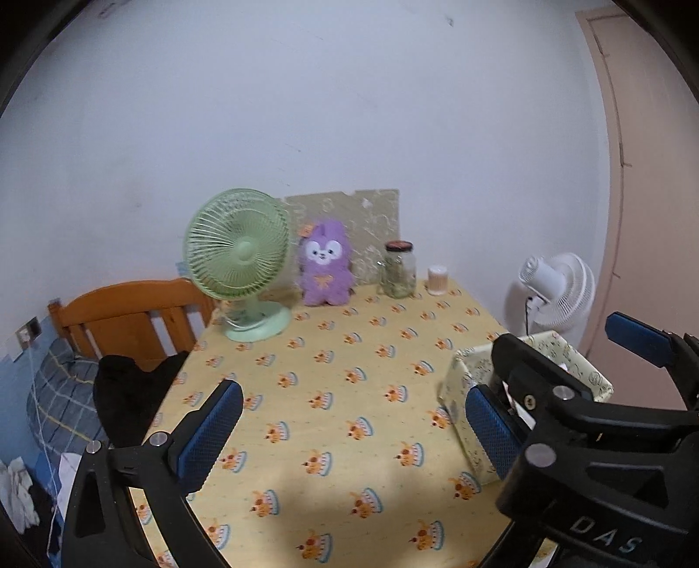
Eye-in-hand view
Q1. Is pixel x=492, y=210 nearer than 40 cm to the camera or not?
(A) Yes (B) No
A1. B

Q2. From where the camera is, is pixel x=576, y=280 the more distant one compared to pixel x=477, y=497?
(A) No (B) Yes
A2. B

Q3. Estimate the true distance between pixel x=492, y=210 and pixel x=150, y=309.
(A) 77.2 cm (B) 118.1 cm
A3. B

Q4. If I'm looking through this camera, how far away is pixel x=146, y=310?
(A) 71.5 cm (B) 34.0 cm
A4. A

Q5. What is the Euclidean distance between pixel x=381, y=133 and pixel x=576, y=280?
(A) 135.9 cm (B) 74.3 cm
A5. B

Q6. Work out which of pixel x=150, y=309 and pixel x=283, y=117 is closer to the camera.
(A) pixel x=283, y=117 (B) pixel x=150, y=309
A6. A

Q7. In this picture, how far from the camera is pixel x=381, y=133?
(A) 33.3 cm (B) 118.5 cm (C) 62.8 cm
A7. C

